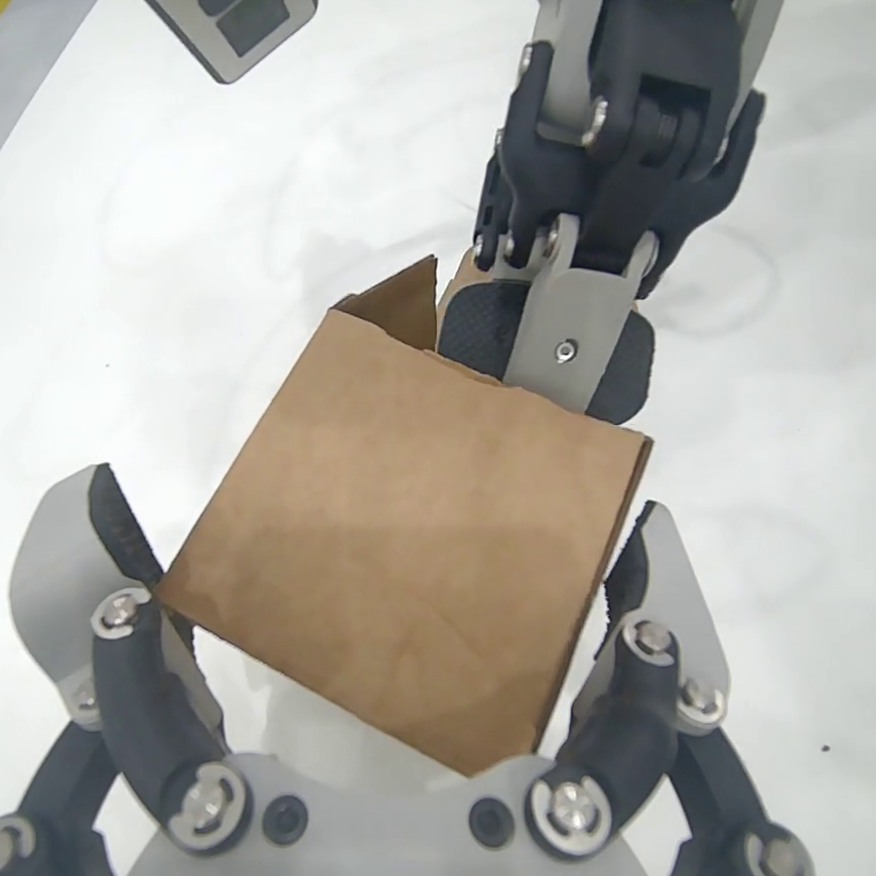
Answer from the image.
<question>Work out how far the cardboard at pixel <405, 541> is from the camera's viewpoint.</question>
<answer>0.094 metres.</answer>
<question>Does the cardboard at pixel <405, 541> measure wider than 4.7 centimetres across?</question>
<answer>Yes.</answer>
